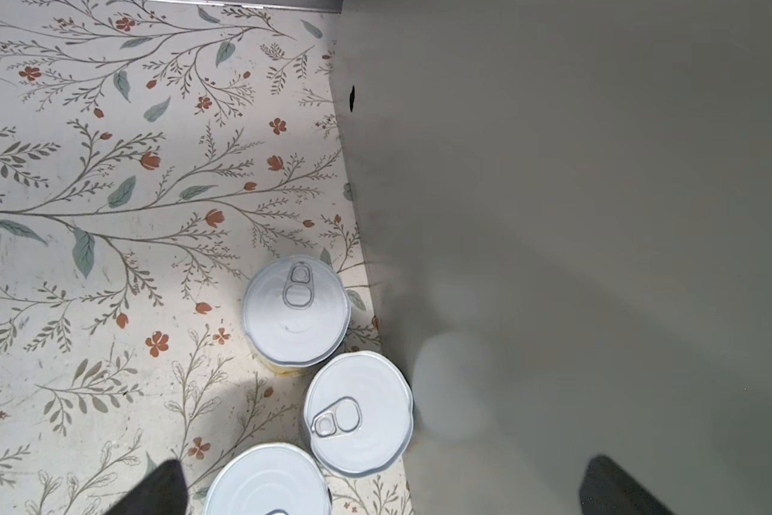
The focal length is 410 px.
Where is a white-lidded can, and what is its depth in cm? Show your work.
Pixel: (357, 401)
Opposite edges: (301, 416), (412, 412)
Size in pixels = sqrt((412 - 301)**2 + (416 - 412)**2) = 111 px
Real size ~ 7.5 cm
Distance = focal length * real size / size in pixels = 410 * 7.5 / 111 = 27.7 cm
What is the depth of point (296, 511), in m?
0.243
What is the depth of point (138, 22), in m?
0.398
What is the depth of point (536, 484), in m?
0.161
